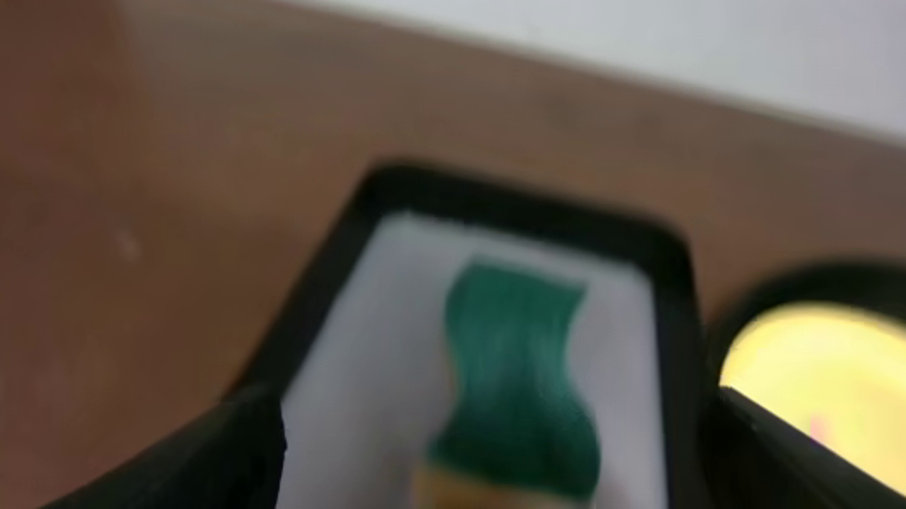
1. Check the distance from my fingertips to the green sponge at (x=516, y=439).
5.0 inches.
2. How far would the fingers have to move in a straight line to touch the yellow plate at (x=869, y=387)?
11.4 inches.
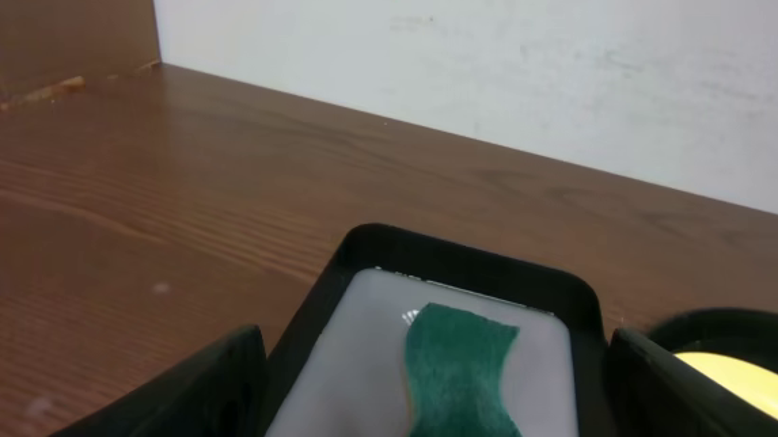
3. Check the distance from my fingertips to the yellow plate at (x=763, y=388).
12.5 inches.
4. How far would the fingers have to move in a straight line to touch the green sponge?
7.2 inches.
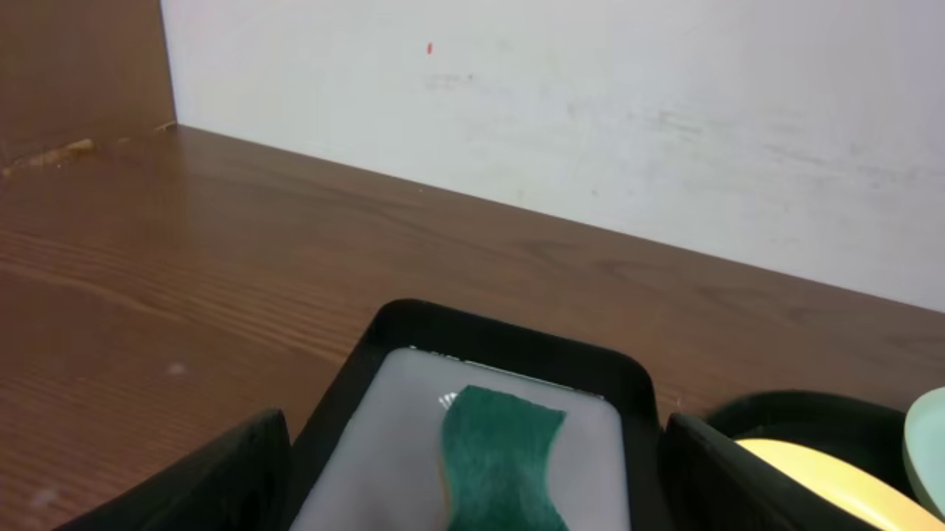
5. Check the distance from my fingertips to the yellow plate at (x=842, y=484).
12.6 inches.
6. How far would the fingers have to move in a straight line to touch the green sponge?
7.2 inches.
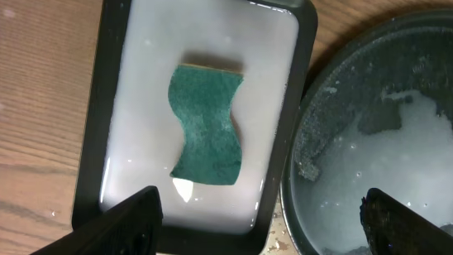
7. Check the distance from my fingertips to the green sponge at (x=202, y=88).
6.9 inches.
